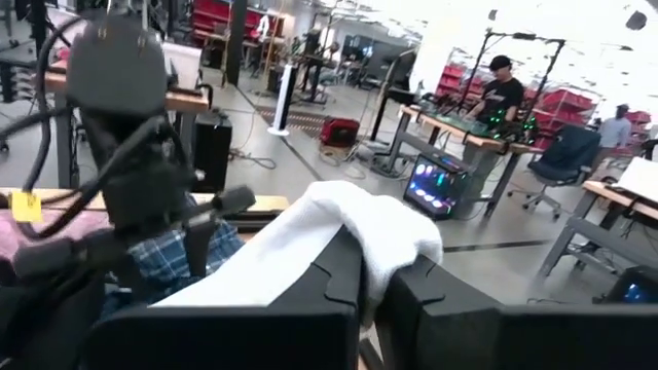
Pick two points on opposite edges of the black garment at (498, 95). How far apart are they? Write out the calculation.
True size ≈ 35.1 cm
Endpoints: (494, 80), (504, 114)
Size in pixels = √((504 − 494)² + (114 − 80)²) = 35 px
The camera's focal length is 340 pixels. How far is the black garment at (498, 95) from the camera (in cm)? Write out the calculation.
Depth = focal length × true size ÷ size in pixels = 340 × 35.1 ÷ 35 = 341.0 cm
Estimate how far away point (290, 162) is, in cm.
363.6
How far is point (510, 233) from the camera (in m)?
3.304
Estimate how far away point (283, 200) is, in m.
0.982
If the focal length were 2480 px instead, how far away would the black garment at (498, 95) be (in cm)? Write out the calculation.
Depth = focal length × true size ÷ size in pixels = 2480 × 35.1 ÷ 35 = 2487.1 cm
